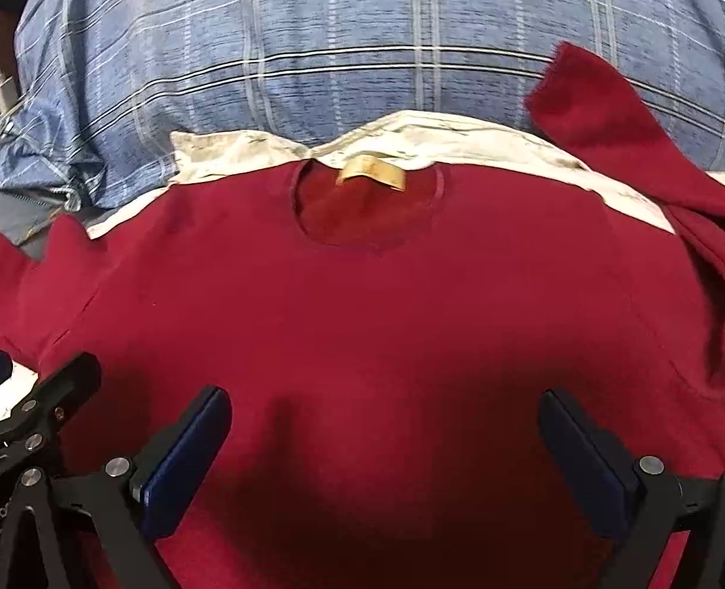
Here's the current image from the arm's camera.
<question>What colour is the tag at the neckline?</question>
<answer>The tag is tan.</answer>
<question>Depth reading at pixel (x=299, y=44)? In inches, please. Tell me briefly.</question>
<answer>Maybe 10.1 in.</answer>
<question>What is the depth value of the tan label located at (x=373, y=172)? In inches, please. Tell me briefly.</question>
<answer>Close to 9.2 in.</answer>
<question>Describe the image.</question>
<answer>A dark red long-sleeved top is spread out on cream cloth in front of blue plaid fabric, with black gripper fingers reaching in from both sides.</answer>
<question>Distance of pixel (x=374, y=501) from camera < 2 in?</question>
<answer>no</answer>
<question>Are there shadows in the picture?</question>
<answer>Yes, towards the bottom</answer>
